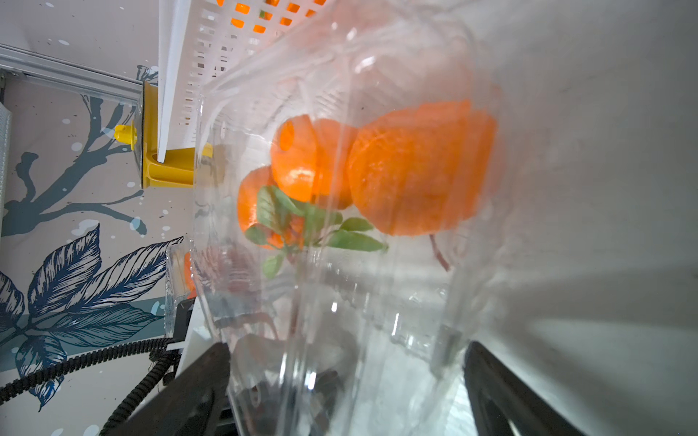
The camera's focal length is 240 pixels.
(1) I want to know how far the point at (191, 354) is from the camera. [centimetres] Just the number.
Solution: 17.6
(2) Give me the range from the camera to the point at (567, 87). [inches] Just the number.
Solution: 3.5
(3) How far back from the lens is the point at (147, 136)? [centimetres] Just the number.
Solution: 37.0
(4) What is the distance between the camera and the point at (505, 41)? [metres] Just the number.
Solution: 0.105
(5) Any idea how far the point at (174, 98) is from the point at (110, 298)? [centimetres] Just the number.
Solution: 59.6
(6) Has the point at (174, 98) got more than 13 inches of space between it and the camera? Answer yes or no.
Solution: No.
